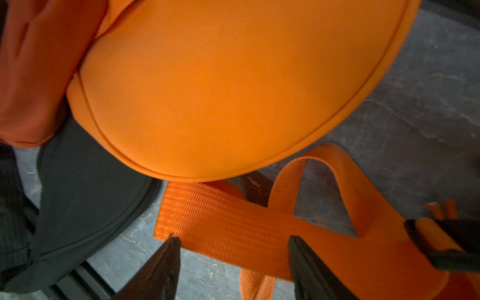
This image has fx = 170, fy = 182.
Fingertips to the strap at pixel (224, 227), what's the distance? 1.1 cm.
